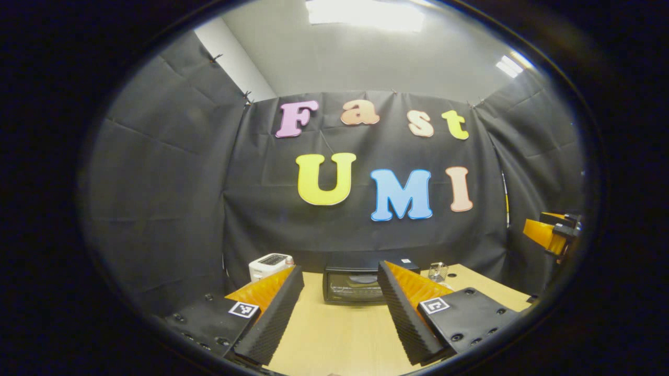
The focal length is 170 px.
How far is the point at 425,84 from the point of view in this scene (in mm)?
1816

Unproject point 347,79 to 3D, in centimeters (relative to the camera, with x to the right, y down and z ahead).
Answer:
(20.9, -201.9, 209.7)

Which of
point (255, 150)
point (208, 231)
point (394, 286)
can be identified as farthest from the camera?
point (255, 150)

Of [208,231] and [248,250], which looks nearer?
[208,231]

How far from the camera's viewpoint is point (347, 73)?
199.6cm

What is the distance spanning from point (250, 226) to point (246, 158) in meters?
0.531

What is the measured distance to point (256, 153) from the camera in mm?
1050

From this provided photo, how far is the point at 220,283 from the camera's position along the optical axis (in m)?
0.697

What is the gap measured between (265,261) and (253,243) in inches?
14.33

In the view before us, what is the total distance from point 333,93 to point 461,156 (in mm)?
1150

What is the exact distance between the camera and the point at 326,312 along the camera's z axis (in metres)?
0.482

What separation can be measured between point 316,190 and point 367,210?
31.5 centimetres

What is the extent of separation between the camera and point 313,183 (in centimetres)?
96.0

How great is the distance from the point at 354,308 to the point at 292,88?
10.867 feet

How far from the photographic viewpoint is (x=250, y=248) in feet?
3.013

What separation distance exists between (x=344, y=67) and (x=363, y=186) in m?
2.296

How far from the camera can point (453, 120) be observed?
0.985 meters

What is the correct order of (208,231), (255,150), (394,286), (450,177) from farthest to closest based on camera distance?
(255,150)
(450,177)
(208,231)
(394,286)

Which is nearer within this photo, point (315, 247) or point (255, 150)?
point (315, 247)

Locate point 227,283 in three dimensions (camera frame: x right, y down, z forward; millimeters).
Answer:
(-720, 707, 784)

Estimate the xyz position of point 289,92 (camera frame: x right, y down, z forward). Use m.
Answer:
(-0.832, -2.044, 2.493)

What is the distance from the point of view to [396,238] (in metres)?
0.858

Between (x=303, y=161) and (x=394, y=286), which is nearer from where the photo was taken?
(x=394, y=286)
